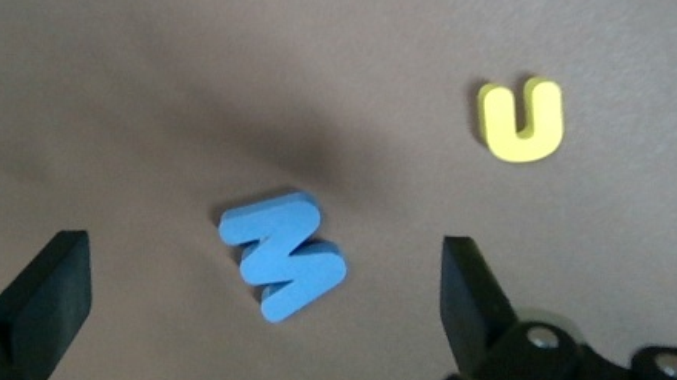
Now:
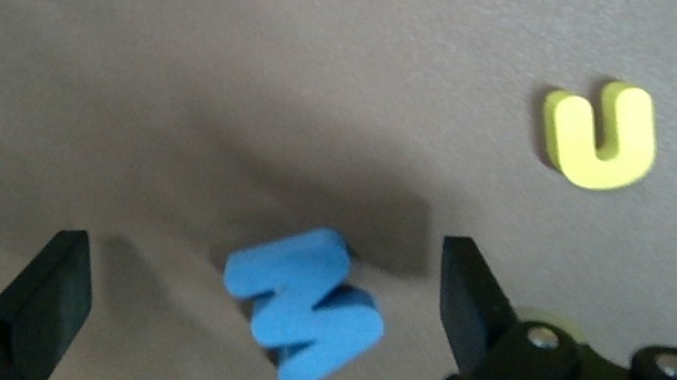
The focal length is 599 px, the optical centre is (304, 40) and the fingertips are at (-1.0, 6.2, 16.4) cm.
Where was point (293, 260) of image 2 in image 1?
[274, 217]
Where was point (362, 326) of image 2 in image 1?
[329, 270]
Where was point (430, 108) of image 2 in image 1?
[386, 95]
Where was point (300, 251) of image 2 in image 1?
[281, 210]
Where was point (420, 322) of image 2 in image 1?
[377, 267]
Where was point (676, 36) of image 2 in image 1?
[583, 41]
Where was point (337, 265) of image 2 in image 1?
[310, 221]
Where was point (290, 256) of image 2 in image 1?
[272, 213]
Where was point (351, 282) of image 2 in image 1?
[321, 235]
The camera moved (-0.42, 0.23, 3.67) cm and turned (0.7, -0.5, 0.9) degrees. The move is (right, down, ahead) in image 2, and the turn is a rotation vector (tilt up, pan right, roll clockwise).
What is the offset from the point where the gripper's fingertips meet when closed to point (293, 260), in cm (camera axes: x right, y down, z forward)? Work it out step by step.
Same point in image 1: (274, 217)
Lens distortion: small
Without the rotation = (274, 217) rotated by (-0.7, 0.5, -0.9) degrees = (282, 225)
Disparity in y = 225 - 260 = -35 px
Pixels from centre = 225 - 40 = 185 px
Depth = (focal length × move down - pixels from centre × move ahead) / disparity = (599 × 0.23 - 185 × 3.67) / (-35) = (137.77 - 678.95) / (-35) = -541.18 / (-35) = 15.5 cm
Right of the camera = (x - centre x) × depth / focal length = (293 - 304) × 15.5 / 599 = -0.3 cm
Down from the camera = (y - centre y) × depth / focal length = (260 - 40) × 15.5 / 599 = 5.7 cm
Offset = (right, down, depth) - fingertips = (-0.3, 5.7, 15.5) - (-1.0, 6.2, 16.4) = (0.7, -0.5, -0.9) cm
Would the fingertips close on that exact spot? yes
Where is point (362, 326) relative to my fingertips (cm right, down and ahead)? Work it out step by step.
Same point in image 1: (329, 270)
Lens distortion: small
Without the rotation = (329, 270) rotated by (-0.7, 0.5, -0.9) degrees = (338, 278)
Disparity in y = 278 - 326 = -48 px
Pixels from centre = 278 - 40 = 238 px
Depth = (focal length × move down - pixels from centre × move ahead) / disparity = (599 × 0.23 - 238 × 3.67) / (-48) = (137.77 - 873.46) / (-48) = -735.69 / (-48) = 15.3 cm
Right of the camera = (x - centre x) × depth / focal length = (362 - 304) × 15.3 / 599 = 1.5 cm
Down from the camera = (y - centre y) × depth / focal length = (326 - 40) × 15.3 / 599 = 7.3 cm
Offset = (right, down, depth) - fingertips = (1.5, 7.3, 15.3) - (-1.0, 6.2, 16.4) = (2.5, 1.1, -1.1) cm
Would the fingertips close on that exact spot? maybe
